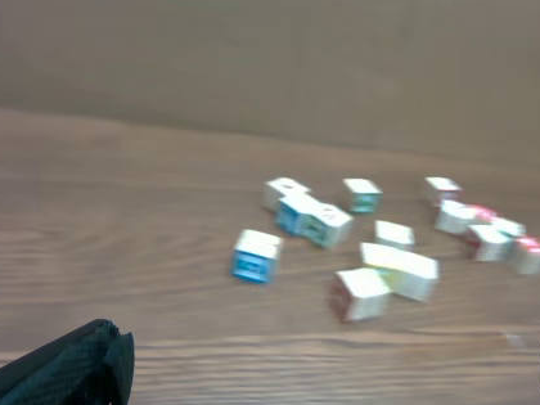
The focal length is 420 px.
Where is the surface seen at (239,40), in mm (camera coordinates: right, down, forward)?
(-38, -215, 559)

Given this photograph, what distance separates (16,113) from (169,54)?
0.198 metres

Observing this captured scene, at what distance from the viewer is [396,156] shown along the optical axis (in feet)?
2.150

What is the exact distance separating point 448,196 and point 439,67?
223mm

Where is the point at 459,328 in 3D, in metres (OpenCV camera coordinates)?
(0.166, 0.111, 0.348)

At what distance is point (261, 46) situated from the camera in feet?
1.856

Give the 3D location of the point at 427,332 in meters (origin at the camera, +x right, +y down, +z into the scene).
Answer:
(0.133, 0.109, 0.338)

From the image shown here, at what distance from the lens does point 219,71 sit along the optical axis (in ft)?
1.890

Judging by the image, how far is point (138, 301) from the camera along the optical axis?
324mm

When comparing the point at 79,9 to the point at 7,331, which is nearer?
the point at 7,331

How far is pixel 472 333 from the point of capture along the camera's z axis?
1.129 ft

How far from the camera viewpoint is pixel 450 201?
1.591 ft

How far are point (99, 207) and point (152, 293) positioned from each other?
12.6 centimetres

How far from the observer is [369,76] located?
0.607 metres

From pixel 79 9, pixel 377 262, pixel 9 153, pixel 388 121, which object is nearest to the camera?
pixel 377 262

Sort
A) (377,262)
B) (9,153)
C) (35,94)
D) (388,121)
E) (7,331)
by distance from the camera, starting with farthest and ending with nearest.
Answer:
(388,121) → (35,94) → (9,153) → (377,262) → (7,331)

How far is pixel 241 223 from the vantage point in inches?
16.96

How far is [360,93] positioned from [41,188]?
1.410ft

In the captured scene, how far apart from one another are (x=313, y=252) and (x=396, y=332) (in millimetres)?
112

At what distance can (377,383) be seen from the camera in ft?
0.948

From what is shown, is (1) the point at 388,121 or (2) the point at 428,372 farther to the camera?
(1) the point at 388,121

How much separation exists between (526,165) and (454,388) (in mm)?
602

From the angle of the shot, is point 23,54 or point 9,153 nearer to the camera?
point 9,153
